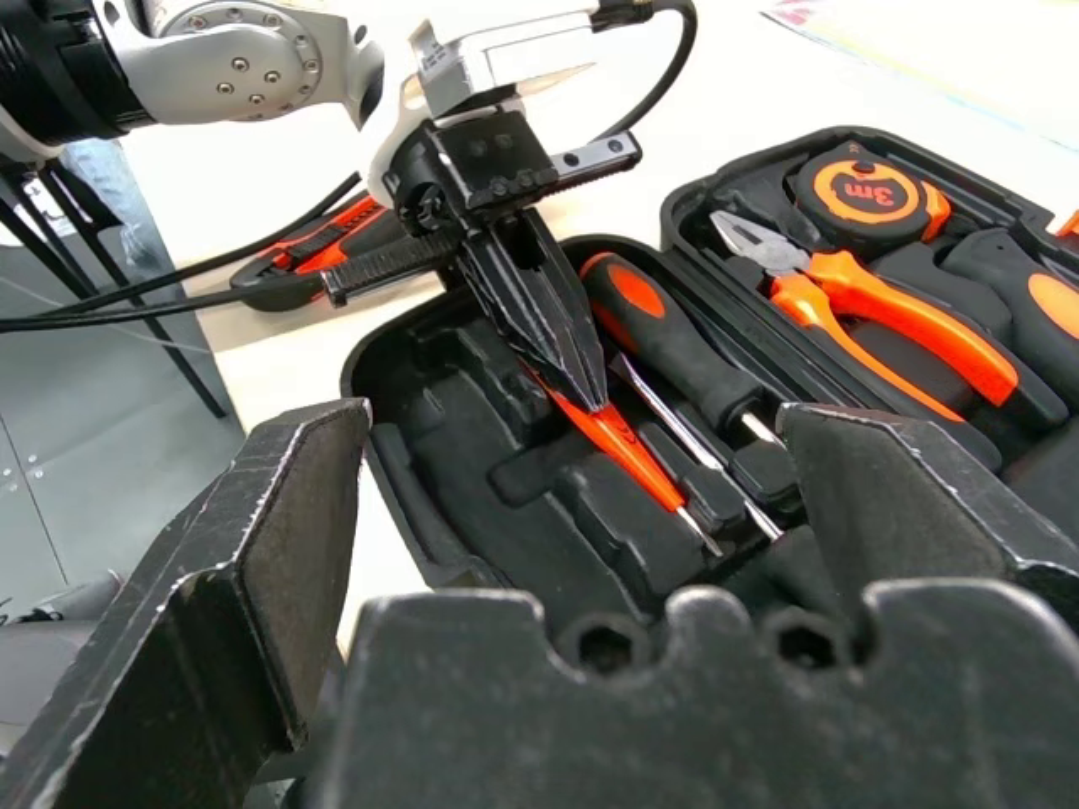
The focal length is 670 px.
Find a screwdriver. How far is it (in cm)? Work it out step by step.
Pixel: (646, 321)
Edges: (586, 262), (768, 441)
Apparent size = sqrt((768 - 586)^2 + (441 - 262)^2) = 255 px
Actual size ≈ 9.8 cm
Depth = focal length * actual size / apparent size = 670 * 9.8 / 255 = 25.7 cm
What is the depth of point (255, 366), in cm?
28.0
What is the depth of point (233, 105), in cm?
24.6
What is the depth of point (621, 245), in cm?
27.4
